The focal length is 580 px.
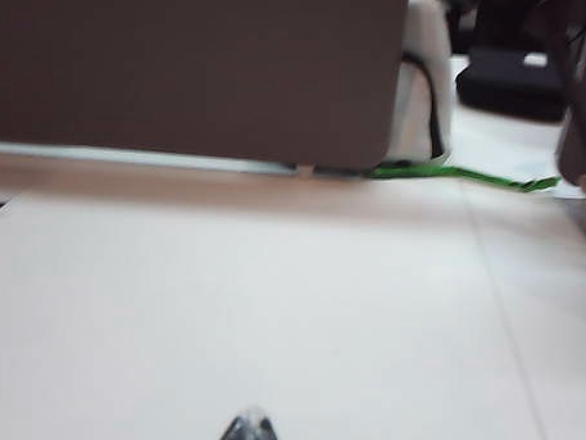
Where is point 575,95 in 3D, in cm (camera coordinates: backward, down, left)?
(-59.2, -12.8, -29.1)

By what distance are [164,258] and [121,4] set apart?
0.966ft

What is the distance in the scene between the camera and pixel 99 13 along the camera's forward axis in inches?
25.73

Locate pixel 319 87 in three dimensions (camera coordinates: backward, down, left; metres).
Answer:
(-0.671, -0.154, -0.031)

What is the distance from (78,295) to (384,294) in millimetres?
270

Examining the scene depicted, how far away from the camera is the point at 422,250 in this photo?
600 mm

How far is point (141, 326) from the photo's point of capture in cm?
48.5

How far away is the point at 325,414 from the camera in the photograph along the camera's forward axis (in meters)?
0.410

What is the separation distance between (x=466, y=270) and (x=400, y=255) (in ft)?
0.212

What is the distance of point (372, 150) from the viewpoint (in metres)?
0.705

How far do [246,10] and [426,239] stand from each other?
1.040 feet

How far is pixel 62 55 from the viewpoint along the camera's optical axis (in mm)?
684

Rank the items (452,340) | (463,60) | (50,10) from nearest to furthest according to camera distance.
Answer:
(452,340)
(50,10)
(463,60)

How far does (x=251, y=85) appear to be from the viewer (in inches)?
26.70

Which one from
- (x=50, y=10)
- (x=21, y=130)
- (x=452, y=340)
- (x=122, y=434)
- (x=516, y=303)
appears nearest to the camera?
(x=122, y=434)

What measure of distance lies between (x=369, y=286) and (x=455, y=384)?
0.130 meters

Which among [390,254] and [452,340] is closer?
[452,340]

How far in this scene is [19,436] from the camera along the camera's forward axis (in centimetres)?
38.9

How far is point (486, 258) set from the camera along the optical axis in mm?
592

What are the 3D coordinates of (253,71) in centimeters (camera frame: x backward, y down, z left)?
(-66.9, -17.2, 4.6)

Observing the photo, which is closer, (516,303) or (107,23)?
(516,303)

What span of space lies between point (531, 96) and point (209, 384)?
77.4 cm

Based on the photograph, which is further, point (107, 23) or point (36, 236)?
point (107, 23)
